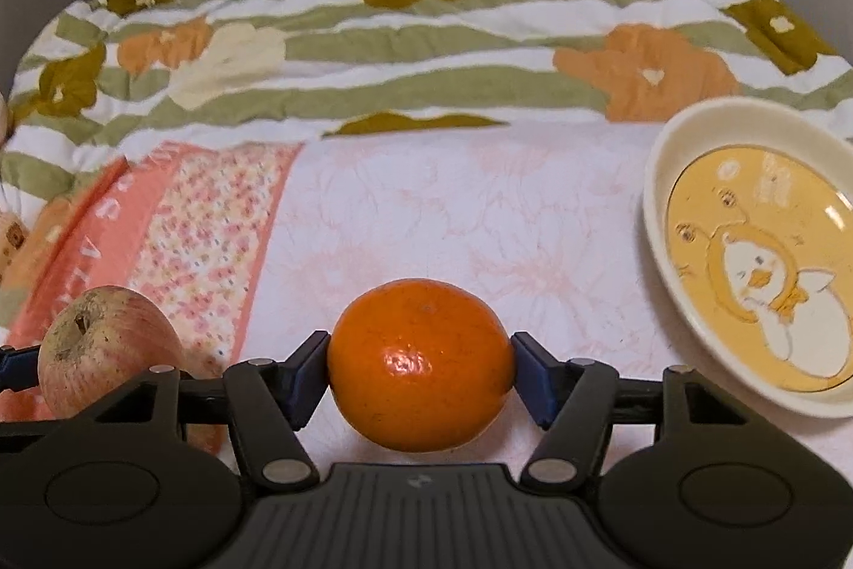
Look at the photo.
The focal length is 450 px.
Input: Do you know how wide the orange is?
Output: Approx. 5 centimeters.
Input: farther from camera: the orange or the bowl?
Output: The bowl.
Input: What's the spatial distance between the flowered bed quilt @ x=422, y=53 and the orange @ x=419, y=356?
Output: Approx. 61 centimeters.
